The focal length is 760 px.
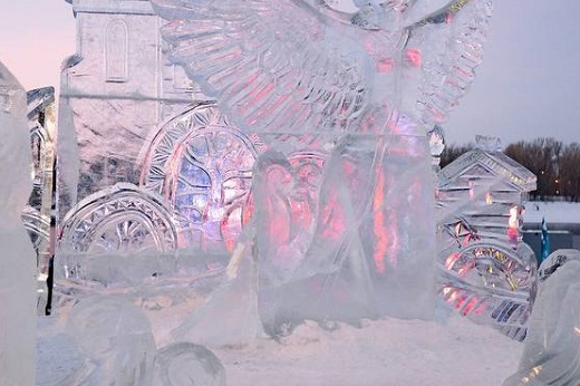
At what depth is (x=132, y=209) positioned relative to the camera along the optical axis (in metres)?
4.54

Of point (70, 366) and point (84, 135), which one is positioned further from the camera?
point (84, 135)

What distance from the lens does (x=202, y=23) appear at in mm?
3533

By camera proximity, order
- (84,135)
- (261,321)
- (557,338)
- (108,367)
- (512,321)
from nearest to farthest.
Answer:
(108,367) → (557,338) → (261,321) → (512,321) → (84,135)

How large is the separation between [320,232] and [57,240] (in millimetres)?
1957

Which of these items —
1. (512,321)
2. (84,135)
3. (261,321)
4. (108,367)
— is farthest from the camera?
(84,135)

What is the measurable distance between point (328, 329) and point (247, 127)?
3.57 ft

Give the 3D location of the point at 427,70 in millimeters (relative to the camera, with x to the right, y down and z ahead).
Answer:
(655, -591, 3766)

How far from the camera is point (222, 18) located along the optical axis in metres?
3.52

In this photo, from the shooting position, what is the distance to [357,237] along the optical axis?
3.50 metres

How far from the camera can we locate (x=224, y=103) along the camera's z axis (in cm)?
370

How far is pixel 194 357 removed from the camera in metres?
2.32

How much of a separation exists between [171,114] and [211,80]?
143 centimetres

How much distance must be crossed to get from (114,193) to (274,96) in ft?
4.47

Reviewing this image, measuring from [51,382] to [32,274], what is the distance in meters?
0.83

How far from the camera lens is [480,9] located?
3.75 m

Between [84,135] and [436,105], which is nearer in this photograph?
[436,105]

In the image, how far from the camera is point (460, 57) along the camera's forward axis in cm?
384

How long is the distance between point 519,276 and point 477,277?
9.7 inches

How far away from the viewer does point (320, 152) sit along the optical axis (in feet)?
13.2

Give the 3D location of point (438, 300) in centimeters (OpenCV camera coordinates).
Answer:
(74, 54, 397)

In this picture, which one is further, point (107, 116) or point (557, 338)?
point (107, 116)

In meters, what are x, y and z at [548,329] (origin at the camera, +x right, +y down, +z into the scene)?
(0.91, 0.48, 2.82)
